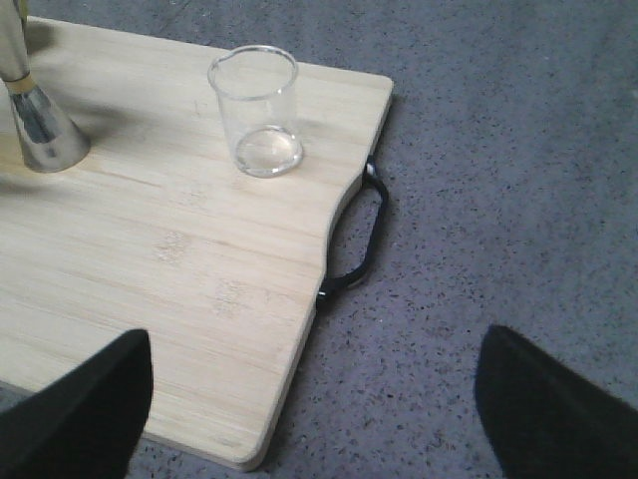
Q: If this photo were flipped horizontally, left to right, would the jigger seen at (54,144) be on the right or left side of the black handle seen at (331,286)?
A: Right.
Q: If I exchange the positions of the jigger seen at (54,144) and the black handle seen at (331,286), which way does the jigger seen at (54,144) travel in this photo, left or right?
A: Right.
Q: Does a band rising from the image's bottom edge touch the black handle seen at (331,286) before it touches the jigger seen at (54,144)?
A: Yes.
